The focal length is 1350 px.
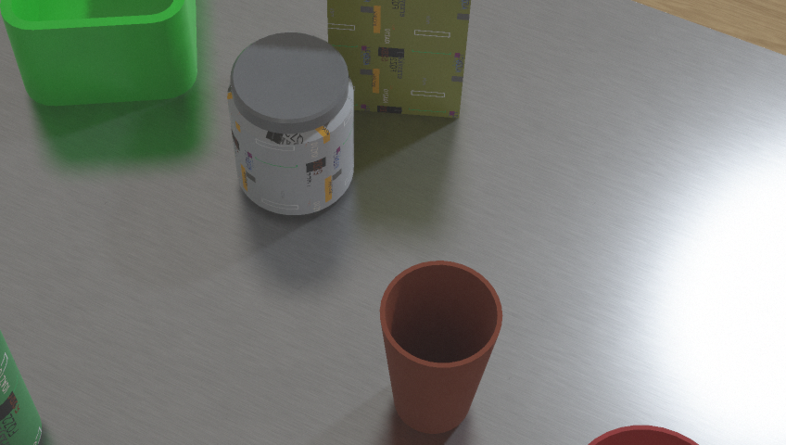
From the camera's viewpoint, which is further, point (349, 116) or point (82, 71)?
point (82, 71)

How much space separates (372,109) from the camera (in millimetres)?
1006

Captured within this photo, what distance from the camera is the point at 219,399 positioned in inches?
34.48

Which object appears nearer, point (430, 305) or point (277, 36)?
point (430, 305)

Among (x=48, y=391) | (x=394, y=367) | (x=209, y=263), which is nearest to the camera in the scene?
(x=394, y=367)

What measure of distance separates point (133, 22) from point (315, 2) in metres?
0.18

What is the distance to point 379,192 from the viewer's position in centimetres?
96.8

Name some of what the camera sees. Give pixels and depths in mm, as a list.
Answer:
- cup [437,331]: 857 mm

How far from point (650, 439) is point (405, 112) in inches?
12.34

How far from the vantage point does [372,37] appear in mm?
939

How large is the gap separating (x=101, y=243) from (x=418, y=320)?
0.799 feet

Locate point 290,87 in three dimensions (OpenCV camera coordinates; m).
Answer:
(-0.067, -0.088, 0.880)

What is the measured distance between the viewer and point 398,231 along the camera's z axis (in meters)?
0.95

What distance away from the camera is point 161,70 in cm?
98.4

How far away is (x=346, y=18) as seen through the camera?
92.4 cm

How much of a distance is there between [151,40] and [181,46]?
0.03 m

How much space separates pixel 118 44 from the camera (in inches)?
37.63

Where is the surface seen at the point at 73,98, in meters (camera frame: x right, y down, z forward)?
(-0.237, -0.092, 1.000)
